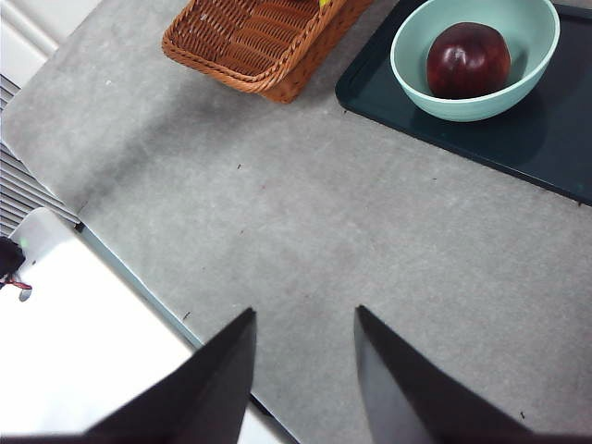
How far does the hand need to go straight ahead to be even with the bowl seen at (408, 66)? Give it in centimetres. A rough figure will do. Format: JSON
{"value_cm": 27}

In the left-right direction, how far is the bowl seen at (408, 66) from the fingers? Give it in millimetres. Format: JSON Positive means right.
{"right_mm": 89}

